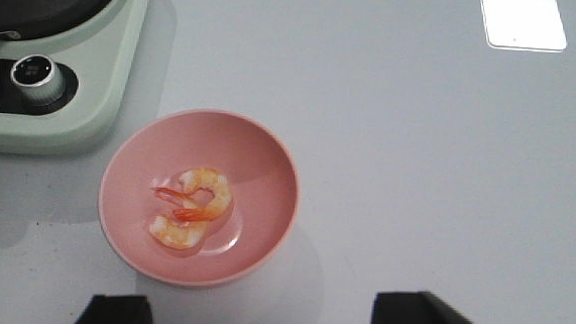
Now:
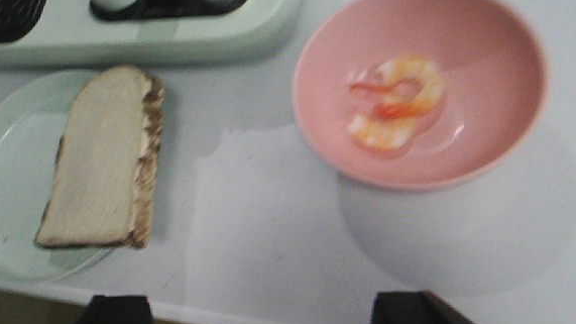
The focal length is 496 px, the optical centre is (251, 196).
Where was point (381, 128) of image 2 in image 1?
[178, 229]
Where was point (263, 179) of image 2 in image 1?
[67, 271]
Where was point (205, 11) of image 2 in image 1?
[23, 109]
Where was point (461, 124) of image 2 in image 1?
[241, 229]
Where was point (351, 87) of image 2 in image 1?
[155, 191]
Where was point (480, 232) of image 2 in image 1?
[255, 323]
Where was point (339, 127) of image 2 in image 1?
[142, 226]
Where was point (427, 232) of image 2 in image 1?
[213, 323]
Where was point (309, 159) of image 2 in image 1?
[114, 254]
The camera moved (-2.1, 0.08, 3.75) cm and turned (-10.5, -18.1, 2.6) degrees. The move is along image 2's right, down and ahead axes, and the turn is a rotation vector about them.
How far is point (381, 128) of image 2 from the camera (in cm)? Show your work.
In image 1: (178, 229)
Lens distortion: small
Corrected for the turn = (178, 229) rotated by (10.5, 18.1, -2.6) degrees = (336, 137)
Disparity in x = 336 − 381 = -45 px
Pixels from centre = 336 − 251 = 85 px
Depth = (focal length × move right − pixels from centre × move ahead) ÷ disparity = (496 × (-2.1) − 85 × 3.75) ÷ (-45) = (-1041.6 − 318.75) ÷ (-45) = -1360.35 ÷ (-45) = 30.2 cm
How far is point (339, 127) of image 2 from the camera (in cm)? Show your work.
In image 1: (142, 226)
Lens distortion: small
Corrected for the turn = (142, 226) rotated by (10.5, 18.1, -2.6) degrees = (300, 136)
Disparity in x = 300 − 339 = -39 px
Pixels from centre = 300 − 251 = 49 px
Depth = (focal length × move right − pixels from centre × move ahead) ÷ disparity = (496 × (-2.1) − 49 × 3.75) ÷ (-39) = (-1041.6 − 183.75) ÷ (-39) = -1225.35 ÷ (-39) = 31.4 cm
